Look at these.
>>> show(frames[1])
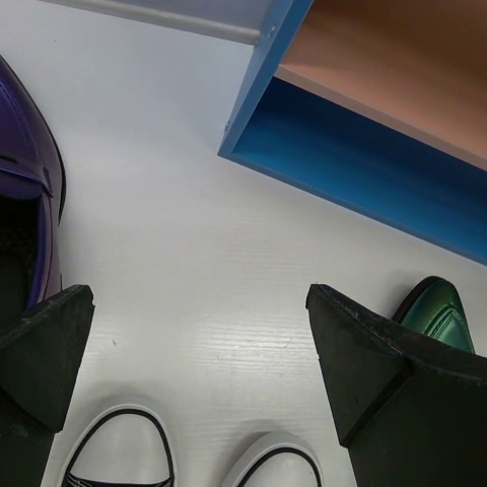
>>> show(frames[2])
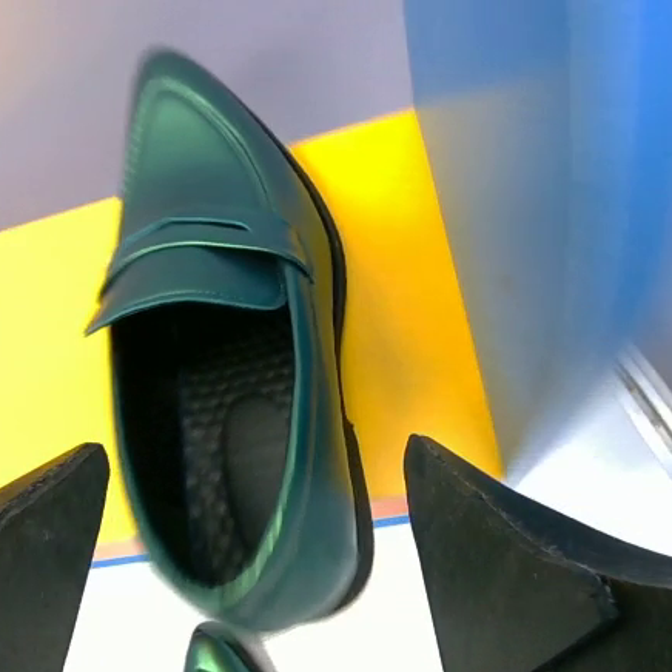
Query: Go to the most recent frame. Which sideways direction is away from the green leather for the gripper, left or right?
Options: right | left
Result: right
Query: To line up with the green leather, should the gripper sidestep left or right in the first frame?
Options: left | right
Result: right
